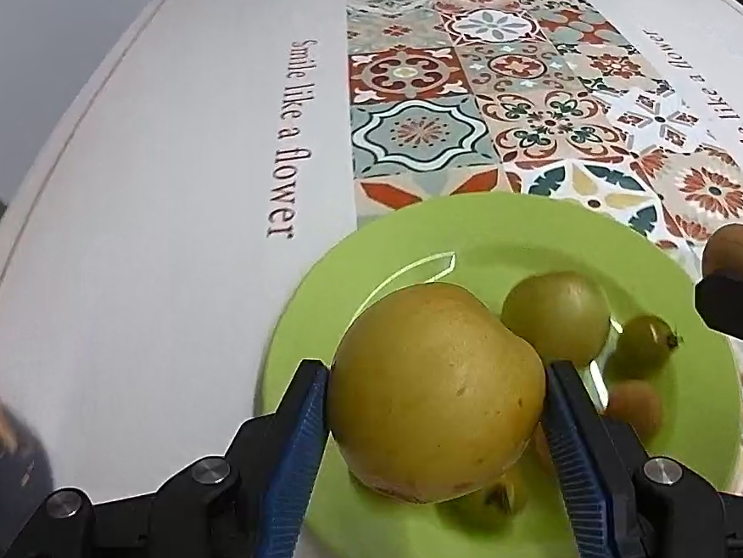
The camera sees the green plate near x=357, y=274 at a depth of 26.0 centimeters.
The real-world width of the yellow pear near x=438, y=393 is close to 4.5 centimeters.
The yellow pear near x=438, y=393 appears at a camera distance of 9.6 centimeters.
